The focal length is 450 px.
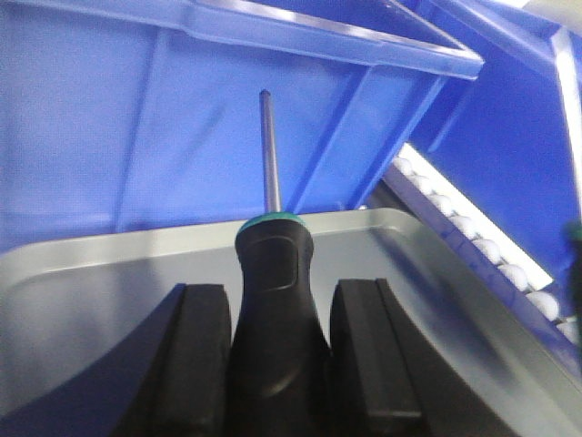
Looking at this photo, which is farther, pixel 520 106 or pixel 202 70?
pixel 520 106

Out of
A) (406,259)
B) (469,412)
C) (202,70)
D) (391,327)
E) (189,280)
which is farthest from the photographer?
(406,259)

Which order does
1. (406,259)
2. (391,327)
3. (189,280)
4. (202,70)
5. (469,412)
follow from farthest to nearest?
1. (406,259)
2. (189,280)
3. (202,70)
4. (391,327)
5. (469,412)

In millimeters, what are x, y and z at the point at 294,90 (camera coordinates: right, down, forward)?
(8, -69, 279)

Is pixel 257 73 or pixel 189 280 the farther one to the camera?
pixel 189 280

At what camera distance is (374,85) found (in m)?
0.31

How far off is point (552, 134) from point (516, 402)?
262 mm

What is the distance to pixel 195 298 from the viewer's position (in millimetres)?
104

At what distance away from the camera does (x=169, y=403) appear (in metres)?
0.07

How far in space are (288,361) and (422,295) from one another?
0.971 feet

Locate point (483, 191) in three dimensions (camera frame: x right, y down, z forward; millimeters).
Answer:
(226, -11, 507)

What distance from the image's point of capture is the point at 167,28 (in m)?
0.21

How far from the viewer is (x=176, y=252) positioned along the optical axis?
306 mm

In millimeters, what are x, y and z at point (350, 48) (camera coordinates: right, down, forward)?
(40, -89, 263)

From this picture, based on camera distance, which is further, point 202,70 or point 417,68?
point 417,68

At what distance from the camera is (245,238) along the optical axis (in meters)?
0.14

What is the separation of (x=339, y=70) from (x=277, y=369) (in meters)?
0.23

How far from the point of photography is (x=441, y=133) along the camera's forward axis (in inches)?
21.44

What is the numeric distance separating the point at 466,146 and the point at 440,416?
19.80 inches

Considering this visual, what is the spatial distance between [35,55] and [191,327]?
0.542ft

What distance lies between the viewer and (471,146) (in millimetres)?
515

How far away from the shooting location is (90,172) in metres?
0.25

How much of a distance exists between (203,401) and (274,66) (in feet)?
0.72
